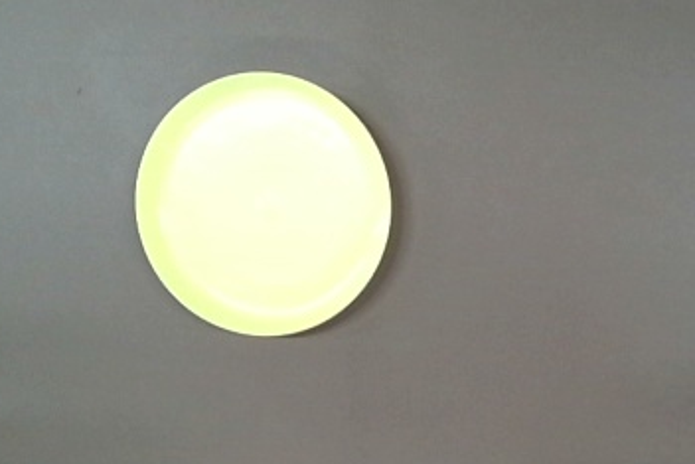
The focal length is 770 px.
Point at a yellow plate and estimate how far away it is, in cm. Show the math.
Position in the image: (261, 182)
Edges: (263, 74), (263, 334)
Size in pixels = 334 - 74 = 260 px
Actual size ~ 18.8 cm
Depth = focal length * actual size / size in pixels = 770 * 18.8 / 260 = 55.7 cm
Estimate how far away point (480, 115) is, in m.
0.54
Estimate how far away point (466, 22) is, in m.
0.53
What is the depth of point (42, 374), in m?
0.59
